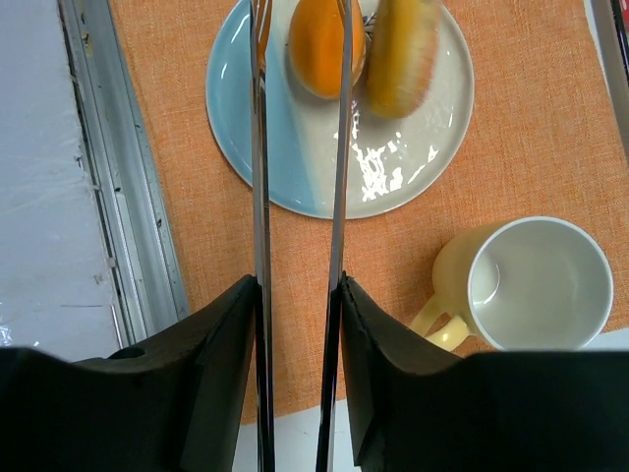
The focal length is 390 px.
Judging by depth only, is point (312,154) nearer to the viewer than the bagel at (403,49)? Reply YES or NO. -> NO
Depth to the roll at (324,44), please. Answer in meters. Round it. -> About 0.26 m
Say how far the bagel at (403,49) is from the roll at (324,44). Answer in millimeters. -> About 53 mm
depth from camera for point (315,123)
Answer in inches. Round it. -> About 12 in
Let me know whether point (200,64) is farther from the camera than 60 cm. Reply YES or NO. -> NO
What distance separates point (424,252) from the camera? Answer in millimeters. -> About 307 mm
